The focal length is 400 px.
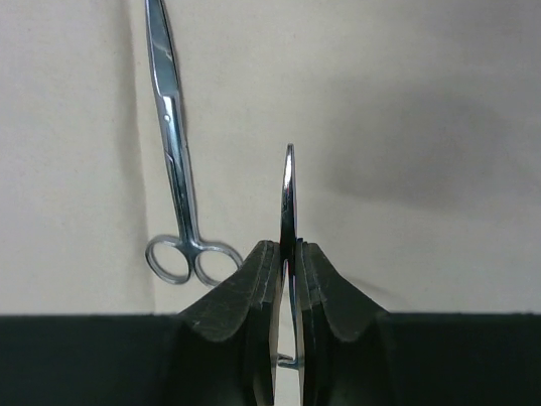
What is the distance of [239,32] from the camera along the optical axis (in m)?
0.147

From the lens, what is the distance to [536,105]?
0.447 feet

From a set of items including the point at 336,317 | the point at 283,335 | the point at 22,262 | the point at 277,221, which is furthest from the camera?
the point at 22,262

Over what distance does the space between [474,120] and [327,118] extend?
5.5cm

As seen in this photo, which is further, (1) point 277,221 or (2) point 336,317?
(1) point 277,221

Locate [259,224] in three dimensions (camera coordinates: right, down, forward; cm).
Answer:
(-0.5, 1.0, 19.3)

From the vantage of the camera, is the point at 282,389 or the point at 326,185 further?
the point at 282,389

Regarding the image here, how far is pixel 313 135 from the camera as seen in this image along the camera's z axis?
162mm

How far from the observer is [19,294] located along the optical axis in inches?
10.61

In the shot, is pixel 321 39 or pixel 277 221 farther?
pixel 277 221

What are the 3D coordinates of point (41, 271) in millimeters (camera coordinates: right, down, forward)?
(-141, 42, 250)

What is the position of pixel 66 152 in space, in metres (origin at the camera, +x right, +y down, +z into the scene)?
(-0.099, -0.025, 0.196)

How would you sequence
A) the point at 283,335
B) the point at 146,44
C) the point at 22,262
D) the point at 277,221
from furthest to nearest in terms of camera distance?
the point at 22,262
the point at 283,335
the point at 277,221
the point at 146,44

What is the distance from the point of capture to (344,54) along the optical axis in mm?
143

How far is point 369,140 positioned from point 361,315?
0.317 ft

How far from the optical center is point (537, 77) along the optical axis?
13.1 cm

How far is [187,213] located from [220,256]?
0.097ft

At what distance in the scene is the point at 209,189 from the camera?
189 millimetres

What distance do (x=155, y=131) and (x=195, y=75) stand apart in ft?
0.112

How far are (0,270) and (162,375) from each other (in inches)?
11.17

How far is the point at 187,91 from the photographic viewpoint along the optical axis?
0.165 metres

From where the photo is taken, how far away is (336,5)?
0.135 metres

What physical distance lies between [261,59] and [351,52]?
1.34 inches
